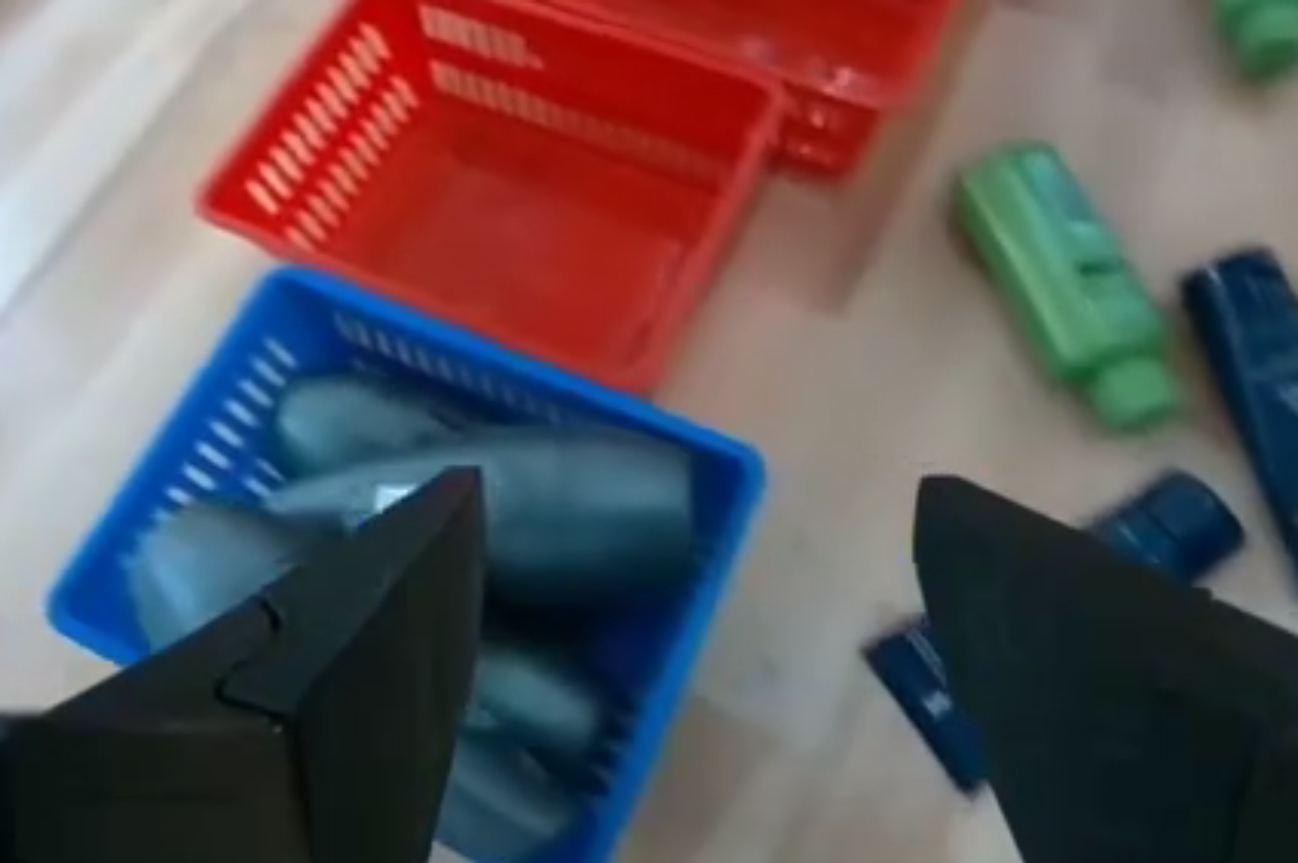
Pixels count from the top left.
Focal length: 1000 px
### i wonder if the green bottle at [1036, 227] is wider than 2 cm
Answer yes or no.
Yes

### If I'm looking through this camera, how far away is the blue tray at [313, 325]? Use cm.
About 30 cm

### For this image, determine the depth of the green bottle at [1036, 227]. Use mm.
About 316 mm

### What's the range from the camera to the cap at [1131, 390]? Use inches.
About 12 in

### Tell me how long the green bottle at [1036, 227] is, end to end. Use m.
About 0.10 m

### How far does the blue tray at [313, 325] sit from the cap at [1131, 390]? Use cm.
About 25 cm

